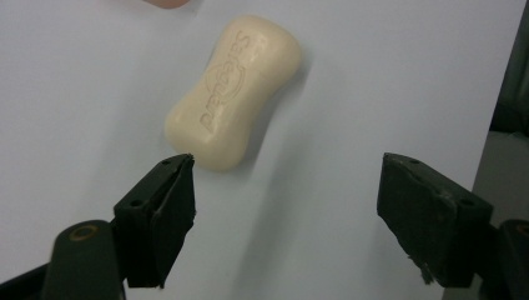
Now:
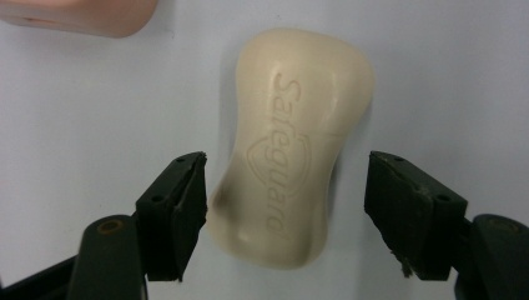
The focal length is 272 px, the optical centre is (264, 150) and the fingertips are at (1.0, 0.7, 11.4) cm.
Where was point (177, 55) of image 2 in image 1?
[194, 26]
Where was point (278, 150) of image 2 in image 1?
[225, 73]
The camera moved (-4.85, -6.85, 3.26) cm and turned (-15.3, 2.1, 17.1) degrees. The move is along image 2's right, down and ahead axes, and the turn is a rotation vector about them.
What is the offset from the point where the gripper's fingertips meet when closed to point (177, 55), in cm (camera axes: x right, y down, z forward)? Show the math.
In image 1: (194, 26)
Lens distortion: small
With the camera's turn undone = (194, 26) rotated by (15.3, -2.1, -17.1) degrees = (119, -43)
Shift in y = -43 - 55 = -98 px
Pixels from centre = -43 - 150 = -193 px
Depth = (focal length · move down - pixels from centre · move ahead) / shift = (272 · (-6.85) - (-193) · 3.26) / (-98) = (-1863.2 - (-629.18)) / (-98) = -1234.02 / (-98) = 12.6 cm
Right of the camera = (x - centre x) · depth / focal length = (177 - 264) · 12.6 / 272 = -4.0 cm
Down from the camera = (y - centre y) · depth / focal length = (55 - 150) · 12.6 / 272 = -4.4 cm
Offset = (right, down, depth) - fingertips = (-4.0, -4.4, 12.6) - (1.0, 0.7, 11.4) = (-5.0, -5.1, 1.2) cm
Would the fingertips close on that exact spot? no
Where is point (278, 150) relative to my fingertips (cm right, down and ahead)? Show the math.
In image 1: (225, 73)
Lens distortion: small
With the camera's turn undone = (225, 73) rotated by (15.3, -2.1, -17.1) degrees = (174, 5)
Shift in y = 5 - 150 = -145 px
Pixels from centre = 5 - 150 = -145 px
Depth = (focal length · move down - pixels from centre · move ahead) / shift = (272 · (-6.85) - (-145) · 3.26) / (-145) = (-1863.2 - (-472.7)) / (-145) = -1390.5 / (-145) = 9.6 cm
Right of the camera = (x - centre x) · depth / focal length = (278 - 264) · 9.6 / 272 = 0.5 cm
Down from the camera = (y - centre y) · depth / focal length = (150 - 150) · 9.6 / 272 = 0.0 cm
Offset = (right, down, depth) - fingertips = (0.5, 0.0, 9.6) - (1.0, 0.7, 11.4) = (-0.5, -0.7, -1.8) cm
Would the fingertips close on that exact spot? maybe
